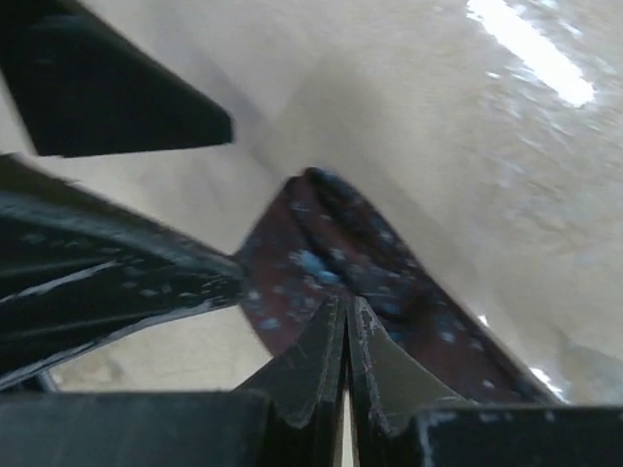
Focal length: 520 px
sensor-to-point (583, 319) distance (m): 0.181
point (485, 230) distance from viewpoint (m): 0.198
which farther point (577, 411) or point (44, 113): point (44, 113)
